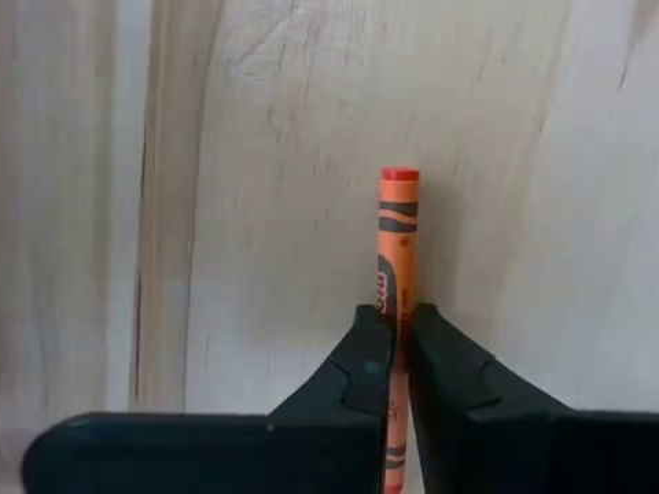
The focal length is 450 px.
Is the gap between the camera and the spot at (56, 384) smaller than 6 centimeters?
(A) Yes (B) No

B

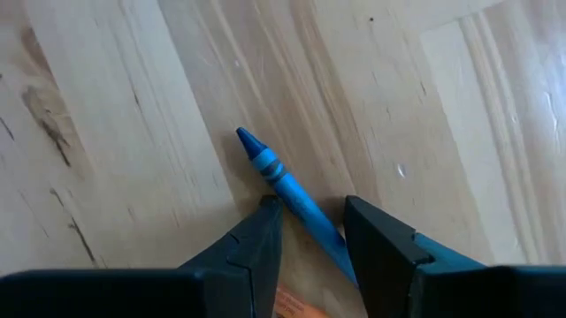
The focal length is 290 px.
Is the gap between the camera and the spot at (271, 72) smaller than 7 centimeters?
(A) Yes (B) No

B

